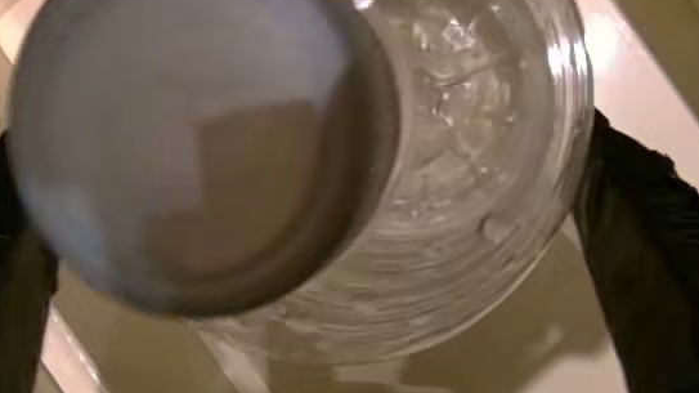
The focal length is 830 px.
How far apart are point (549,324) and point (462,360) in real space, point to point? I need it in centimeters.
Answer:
2.8cm
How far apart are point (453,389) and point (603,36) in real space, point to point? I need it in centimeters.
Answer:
11.4cm
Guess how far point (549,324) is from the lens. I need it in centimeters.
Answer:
25.7cm
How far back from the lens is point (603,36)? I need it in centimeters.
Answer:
24.2cm
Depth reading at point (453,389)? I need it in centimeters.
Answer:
26.5cm
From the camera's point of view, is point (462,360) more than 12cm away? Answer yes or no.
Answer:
yes
